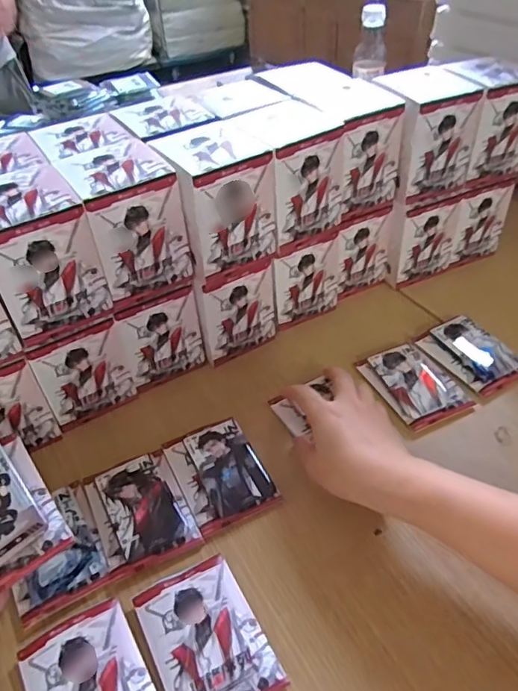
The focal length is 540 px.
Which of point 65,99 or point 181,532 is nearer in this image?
point 181,532

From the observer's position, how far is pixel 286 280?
22.63 inches

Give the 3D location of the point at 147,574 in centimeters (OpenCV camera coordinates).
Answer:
(-8.7, 17.7, 41.5)

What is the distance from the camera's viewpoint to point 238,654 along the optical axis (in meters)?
0.360

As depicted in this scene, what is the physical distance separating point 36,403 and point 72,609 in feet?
0.582

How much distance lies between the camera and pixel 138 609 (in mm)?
388

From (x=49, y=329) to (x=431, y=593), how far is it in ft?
1.199

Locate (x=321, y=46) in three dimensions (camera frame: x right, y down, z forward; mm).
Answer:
(148, -711, 1273)

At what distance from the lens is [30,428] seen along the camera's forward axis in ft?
1.612

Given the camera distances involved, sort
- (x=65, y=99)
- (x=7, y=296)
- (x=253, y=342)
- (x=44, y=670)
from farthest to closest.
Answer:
(x=65, y=99)
(x=253, y=342)
(x=7, y=296)
(x=44, y=670)

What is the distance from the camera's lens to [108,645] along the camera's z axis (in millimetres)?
368

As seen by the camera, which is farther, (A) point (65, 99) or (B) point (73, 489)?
(A) point (65, 99)

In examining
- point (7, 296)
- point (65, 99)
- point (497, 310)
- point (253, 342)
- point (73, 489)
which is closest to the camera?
point (7, 296)

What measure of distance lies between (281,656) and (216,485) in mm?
137

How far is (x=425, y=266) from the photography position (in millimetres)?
656

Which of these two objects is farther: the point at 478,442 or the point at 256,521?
the point at 478,442

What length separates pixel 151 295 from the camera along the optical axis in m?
0.495

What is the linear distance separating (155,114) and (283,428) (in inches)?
13.13

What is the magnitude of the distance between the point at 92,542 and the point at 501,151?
58.1 centimetres

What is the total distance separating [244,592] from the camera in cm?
40.0

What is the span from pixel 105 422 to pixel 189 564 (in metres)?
0.176

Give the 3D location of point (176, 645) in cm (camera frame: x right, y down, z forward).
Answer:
(-5.6, 20.5, 36.6)

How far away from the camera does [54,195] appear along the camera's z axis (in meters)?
0.411
